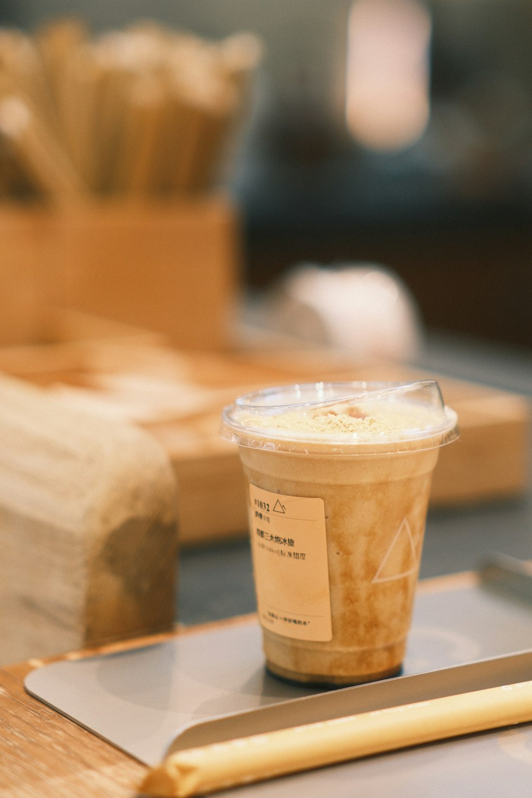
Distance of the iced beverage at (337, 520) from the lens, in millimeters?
597 millimeters.
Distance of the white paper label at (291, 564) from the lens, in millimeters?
609 millimeters.
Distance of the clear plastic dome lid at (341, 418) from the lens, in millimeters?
602 millimeters.
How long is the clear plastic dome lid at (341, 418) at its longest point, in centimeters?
9.5 centimeters.
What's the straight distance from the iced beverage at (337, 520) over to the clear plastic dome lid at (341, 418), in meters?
0.041 meters.
